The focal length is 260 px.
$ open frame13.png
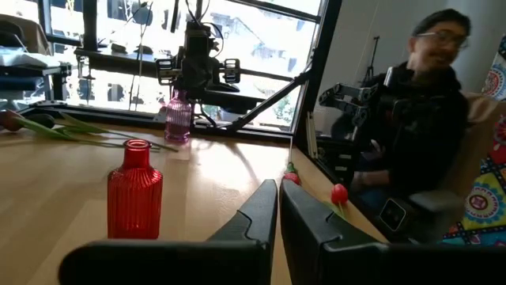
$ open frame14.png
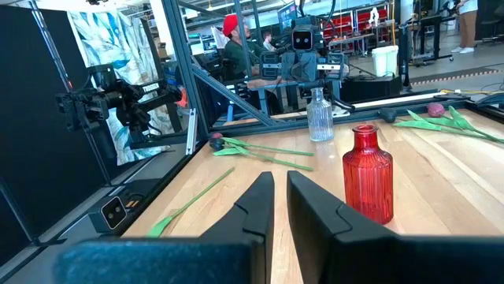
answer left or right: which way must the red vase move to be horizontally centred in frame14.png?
left

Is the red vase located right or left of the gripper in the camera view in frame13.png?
left

